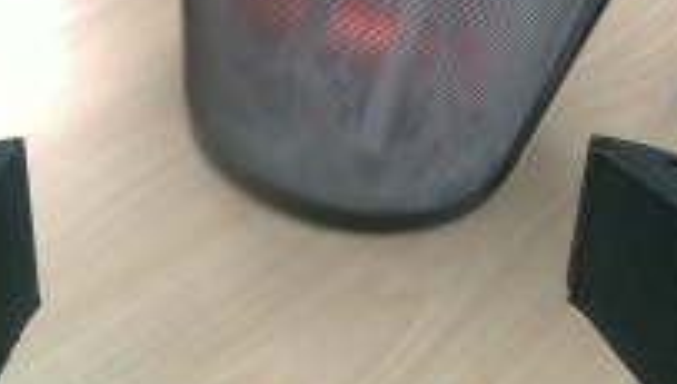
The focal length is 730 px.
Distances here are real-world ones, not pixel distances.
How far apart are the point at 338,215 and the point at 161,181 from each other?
3.54 inches

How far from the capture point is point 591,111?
46.1 cm

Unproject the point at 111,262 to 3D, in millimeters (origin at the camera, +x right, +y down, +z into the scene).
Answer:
(-103, 32, 319)

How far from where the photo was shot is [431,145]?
0.328 meters

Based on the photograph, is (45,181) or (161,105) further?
(161,105)

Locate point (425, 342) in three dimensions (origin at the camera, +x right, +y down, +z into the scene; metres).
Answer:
(0.035, 0.064, 0.325)

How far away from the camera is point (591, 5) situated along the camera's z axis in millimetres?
294

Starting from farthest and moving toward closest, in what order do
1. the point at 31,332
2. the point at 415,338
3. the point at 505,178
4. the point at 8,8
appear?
the point at 8,8 > the point at 505,178 > the point at 415,338 > the point at 31,332

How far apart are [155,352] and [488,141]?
17.4cm

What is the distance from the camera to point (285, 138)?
330 mm

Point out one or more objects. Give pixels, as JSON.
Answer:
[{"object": "mesh", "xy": [361, 35]}]

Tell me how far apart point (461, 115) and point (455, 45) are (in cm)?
4.1

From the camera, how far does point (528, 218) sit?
38.8 cm

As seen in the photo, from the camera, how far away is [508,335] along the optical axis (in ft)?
1.103

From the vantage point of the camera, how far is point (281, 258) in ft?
1.117

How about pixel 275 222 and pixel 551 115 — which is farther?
pixel 551 115

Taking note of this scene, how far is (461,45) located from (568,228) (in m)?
0.144

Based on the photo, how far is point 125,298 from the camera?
12.16 inches
